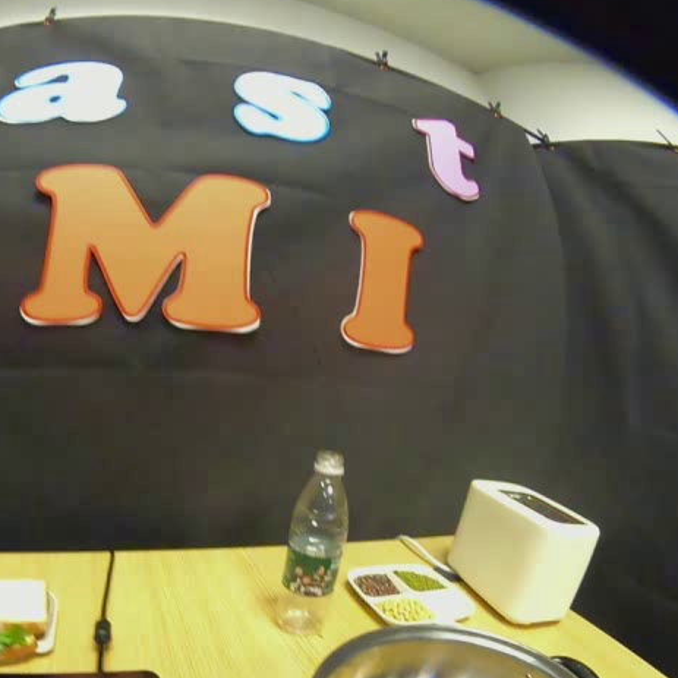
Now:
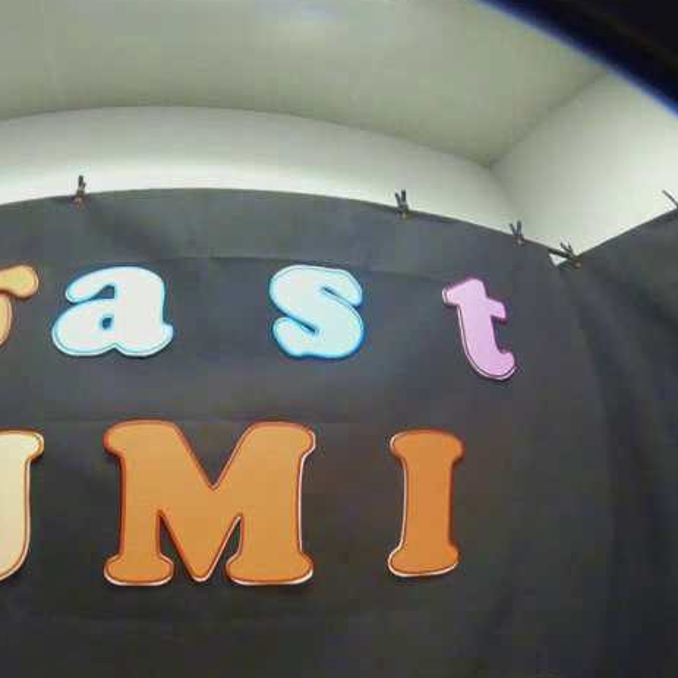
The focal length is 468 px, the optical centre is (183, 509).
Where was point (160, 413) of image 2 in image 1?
[103, 161]
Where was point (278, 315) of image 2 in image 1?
[241, 102]
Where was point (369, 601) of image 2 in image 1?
[319, 367]
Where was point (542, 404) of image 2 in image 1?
[504, 238]
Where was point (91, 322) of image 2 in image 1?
[38, 100]
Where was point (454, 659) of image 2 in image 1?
[406, 449]
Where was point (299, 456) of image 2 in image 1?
[252, 207]
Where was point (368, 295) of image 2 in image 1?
[337, 105]
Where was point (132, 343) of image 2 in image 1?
[80, 113]
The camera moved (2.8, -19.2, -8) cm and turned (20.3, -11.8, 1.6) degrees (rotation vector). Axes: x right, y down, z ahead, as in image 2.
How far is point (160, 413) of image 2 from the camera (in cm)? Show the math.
In image 1: (103, 161)
Lens distortion: too large to triangulate
Estimated depth ~ 76.3 cm
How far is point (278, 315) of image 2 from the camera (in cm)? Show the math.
In image 1: (241, 102)
Lens distortion: too large to triangulate
Estimated depth ~ 76.9 cm
